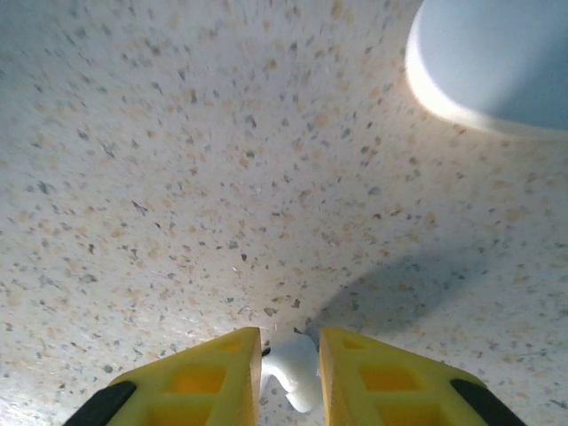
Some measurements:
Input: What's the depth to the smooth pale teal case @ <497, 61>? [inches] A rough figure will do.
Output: The smooth pale teal case @ <497, 61> sits about 3 inches away.
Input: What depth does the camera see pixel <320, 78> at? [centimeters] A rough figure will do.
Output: 11 centimeters or so.
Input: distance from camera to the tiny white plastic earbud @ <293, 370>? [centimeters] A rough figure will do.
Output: It's 11 centimeters away.
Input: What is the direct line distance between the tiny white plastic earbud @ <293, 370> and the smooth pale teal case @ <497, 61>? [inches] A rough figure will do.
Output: Roughly 4 inches in a straight line.
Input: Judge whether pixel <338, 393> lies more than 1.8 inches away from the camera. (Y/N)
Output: Y
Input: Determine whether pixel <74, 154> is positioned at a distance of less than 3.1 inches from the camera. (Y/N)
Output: N
